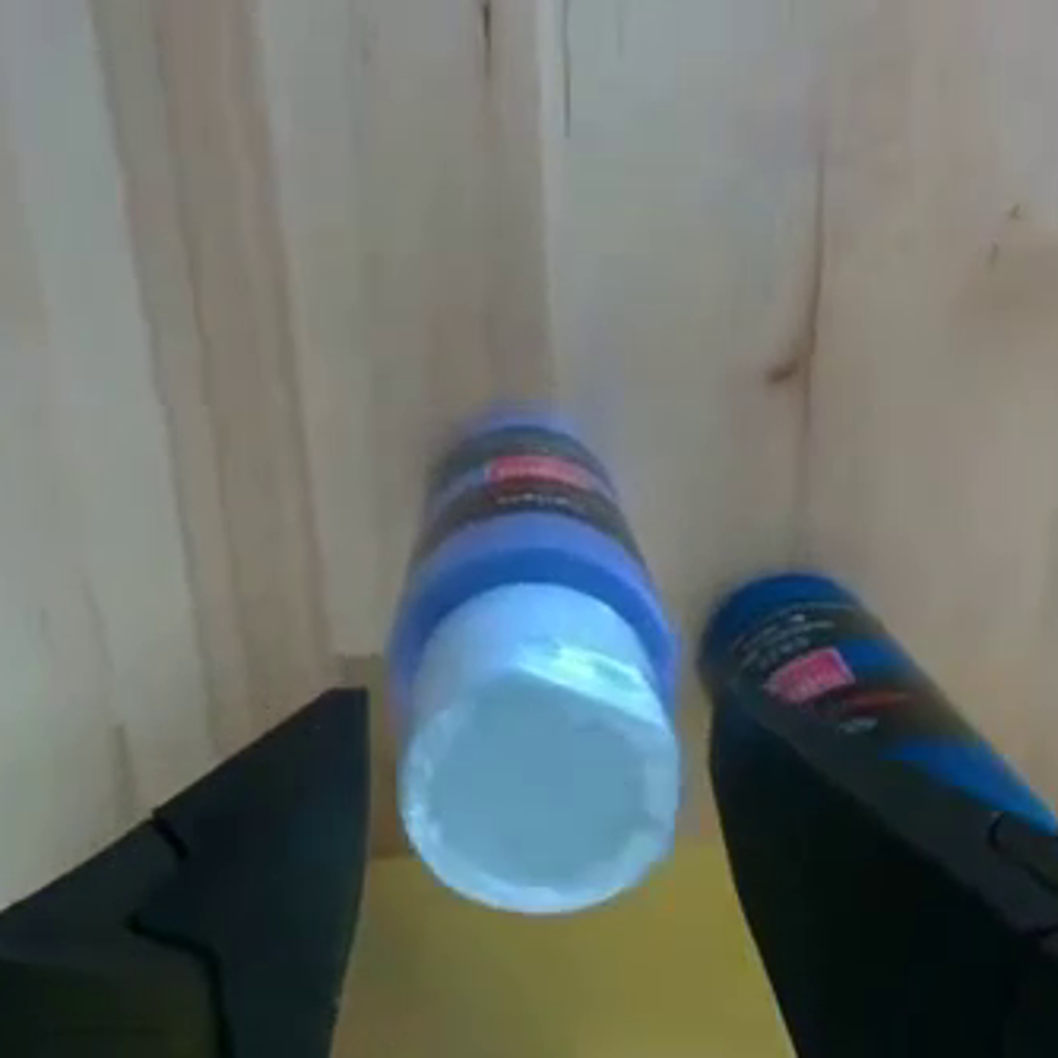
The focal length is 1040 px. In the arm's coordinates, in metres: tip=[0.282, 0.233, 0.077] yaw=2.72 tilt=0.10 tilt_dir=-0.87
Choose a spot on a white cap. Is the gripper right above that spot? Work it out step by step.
White cap: pixel (540, 758)
Where the gripper would land: (565, 736)
Offset right in the picture: about -0.002 m
Offset up in the picture: about 0.005 m (measured parallel to the ground, though from here the point appears below the landing spot)
Picture right, in the arm's axes = (cos(yaw), sin(yaw)) = (cos(2.72), sin(2.72)) = (-0.912, 0.409)
Picture up, in the arm's axes = (-sin(yaw), cos(yaw)) = (-0.409, -0.912)
Move = offset right * picture right + offset up * picture up = -0.002 * (-0.912, 0.409) + 0.005 * (-0.409, -0.912) = (0.000, -0.005) m
Goal = tip + move = (0.282, 0.233) + (0.000, -0.005) = (0.282, 0.228) m
Distance to move = sqrt(0.000^2 + (-0.005)^2) = 0.005 m
Lined up (within 0.02 m)? 0.005 < 0.02, so yes
